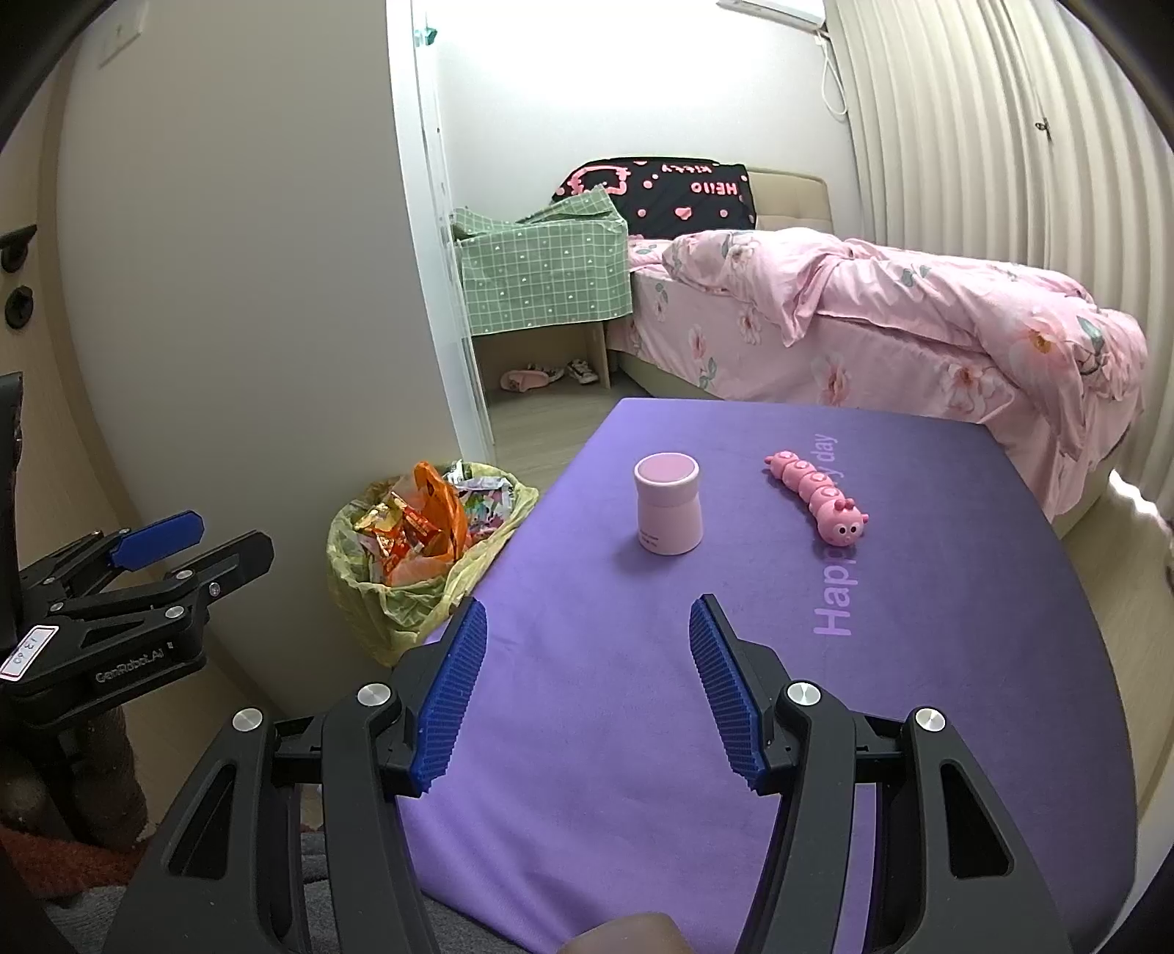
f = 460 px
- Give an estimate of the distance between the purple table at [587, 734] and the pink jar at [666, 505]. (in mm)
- 173 mm
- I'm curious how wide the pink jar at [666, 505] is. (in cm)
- 4.8 cm
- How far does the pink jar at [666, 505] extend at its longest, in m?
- 0.082 m
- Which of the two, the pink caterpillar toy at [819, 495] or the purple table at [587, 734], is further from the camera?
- the pink caterpillar toy
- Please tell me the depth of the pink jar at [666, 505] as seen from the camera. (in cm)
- 33.6 cm
